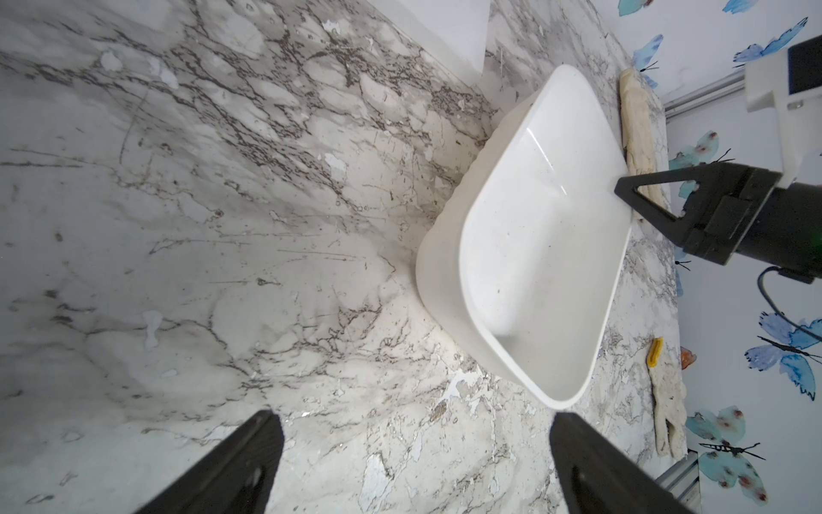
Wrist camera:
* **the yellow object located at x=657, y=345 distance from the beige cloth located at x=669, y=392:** 9.0 centimetres
